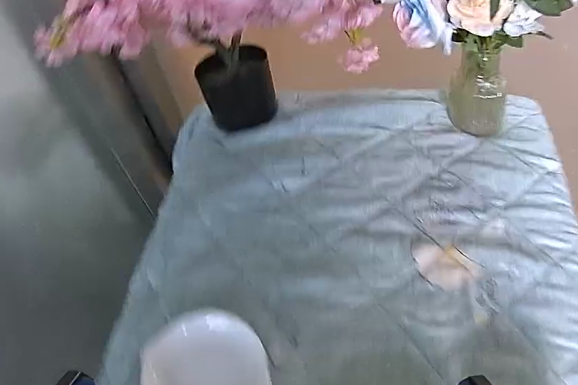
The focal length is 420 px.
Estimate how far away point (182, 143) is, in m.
0.709
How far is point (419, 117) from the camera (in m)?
0.626
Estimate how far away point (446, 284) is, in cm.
45.6
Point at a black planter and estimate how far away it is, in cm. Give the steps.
Pixel: (241, 98)
Edge pixels: (204, 97), (272, 79)
Span in the image = sqrt((272 - 204)^2 + (97 - 79)^2) = 70 px
Real span: about 11.8 cm
Distance from the camera = focal length * real span / span in the image = 420 * 11.8 / 70 = 70.8 cm
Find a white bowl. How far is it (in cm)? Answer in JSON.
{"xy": [207, 365], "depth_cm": 46.2}
